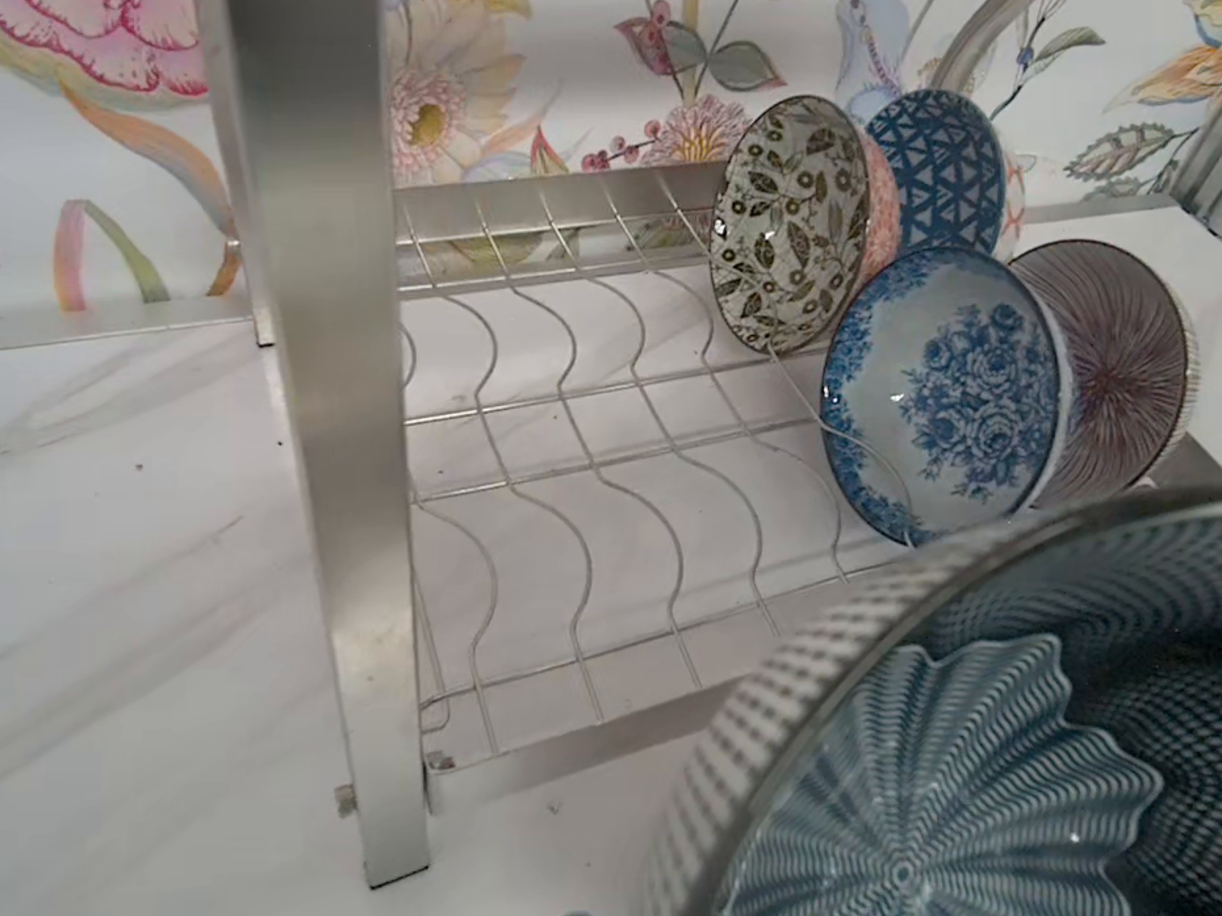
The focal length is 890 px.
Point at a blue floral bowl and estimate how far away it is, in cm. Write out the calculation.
Location: (941, 371)
Opposite edges: (825, 426), (1055, 352)
Size in the image = √((1055 − 825)² + (426 − 352)²) = 242 px
True size ≈ 10.2 cm
Distance = focal length × true size ÷ size in the image = 890 × 10.2 ÷ 242 = 37.5 cm
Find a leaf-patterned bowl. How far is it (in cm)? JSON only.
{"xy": [792, 189], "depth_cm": 48.4}
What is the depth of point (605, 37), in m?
0.496
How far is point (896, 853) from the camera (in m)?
0.118
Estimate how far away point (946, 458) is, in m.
0.410
